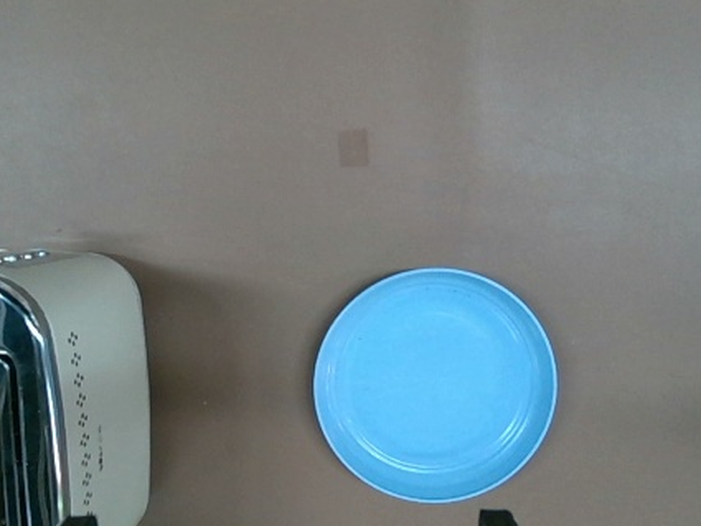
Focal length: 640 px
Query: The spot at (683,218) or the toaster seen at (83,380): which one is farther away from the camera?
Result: The spot at (683,218).
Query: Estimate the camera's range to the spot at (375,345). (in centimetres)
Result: About 53.3 centimetres.
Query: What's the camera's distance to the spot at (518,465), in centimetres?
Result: About 53.1 centimetres.
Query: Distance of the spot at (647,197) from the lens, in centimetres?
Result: About 53.0 centimetres.
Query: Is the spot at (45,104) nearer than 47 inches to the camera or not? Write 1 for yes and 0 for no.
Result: 1
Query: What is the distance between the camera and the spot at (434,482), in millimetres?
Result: About 538 millimetres.
